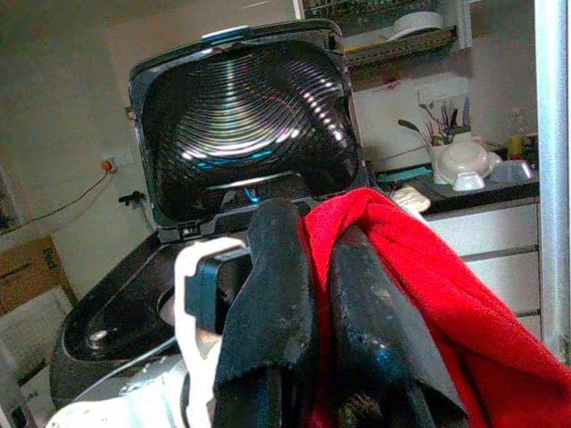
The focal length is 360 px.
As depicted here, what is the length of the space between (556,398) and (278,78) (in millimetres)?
749

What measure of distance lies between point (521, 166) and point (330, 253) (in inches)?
43.74

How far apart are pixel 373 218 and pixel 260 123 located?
70.2 centimetres

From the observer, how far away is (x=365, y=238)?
8.0 centimetres

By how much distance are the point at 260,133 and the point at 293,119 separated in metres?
0.076

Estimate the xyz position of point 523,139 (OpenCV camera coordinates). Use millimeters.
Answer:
(863, -245, 1279)

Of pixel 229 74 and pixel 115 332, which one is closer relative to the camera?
pixel 115 332

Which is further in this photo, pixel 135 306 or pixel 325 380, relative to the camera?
pixel 135 306

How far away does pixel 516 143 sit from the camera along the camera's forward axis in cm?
128.6

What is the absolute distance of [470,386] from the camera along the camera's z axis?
9.0 centimetres

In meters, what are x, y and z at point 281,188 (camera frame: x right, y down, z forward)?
(-0.005, -0.044, 0.821)

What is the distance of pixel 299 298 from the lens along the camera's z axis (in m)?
0.060

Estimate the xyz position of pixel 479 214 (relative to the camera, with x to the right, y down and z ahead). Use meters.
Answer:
(0.509, 0.018, 0.924)

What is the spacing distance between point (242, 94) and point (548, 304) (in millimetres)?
640

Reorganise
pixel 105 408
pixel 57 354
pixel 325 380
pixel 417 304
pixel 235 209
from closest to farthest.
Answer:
1. pixel 325 380
2. pixel 417 304
3. pixel 105 408
4. pixel 57 354
5. pixel 235 209

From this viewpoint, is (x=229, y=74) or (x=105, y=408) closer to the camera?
(x=105, y=408)

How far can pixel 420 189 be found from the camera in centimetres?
114.5

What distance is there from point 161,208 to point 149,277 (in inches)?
6.67

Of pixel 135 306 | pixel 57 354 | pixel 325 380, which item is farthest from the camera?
pixel 135 306

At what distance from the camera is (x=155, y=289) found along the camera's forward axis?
2.614 feet

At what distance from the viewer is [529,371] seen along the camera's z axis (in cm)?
8.1

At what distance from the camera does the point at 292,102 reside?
75.4 centimetres

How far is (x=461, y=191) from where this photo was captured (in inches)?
39.81
